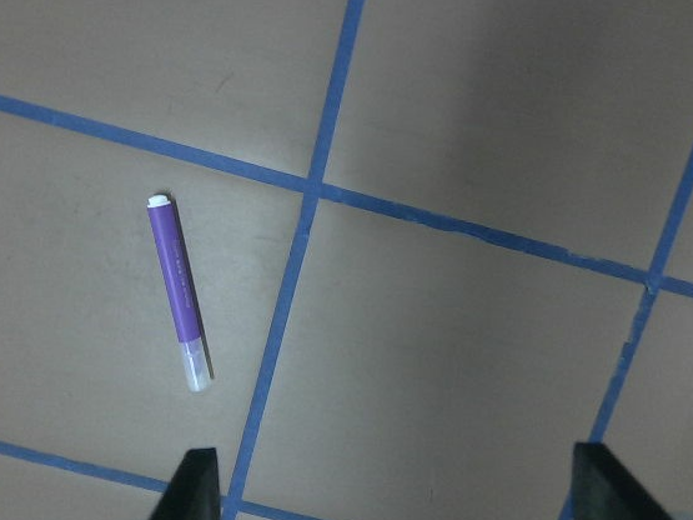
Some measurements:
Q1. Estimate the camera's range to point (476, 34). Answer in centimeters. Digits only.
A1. 36.0

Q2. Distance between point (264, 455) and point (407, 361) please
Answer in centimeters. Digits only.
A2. 12.5

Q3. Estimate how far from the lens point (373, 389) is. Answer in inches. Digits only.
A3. 16.2

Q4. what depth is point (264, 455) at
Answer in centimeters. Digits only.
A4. 42.1

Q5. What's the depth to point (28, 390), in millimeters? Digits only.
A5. 409

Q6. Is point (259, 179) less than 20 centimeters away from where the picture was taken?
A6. no

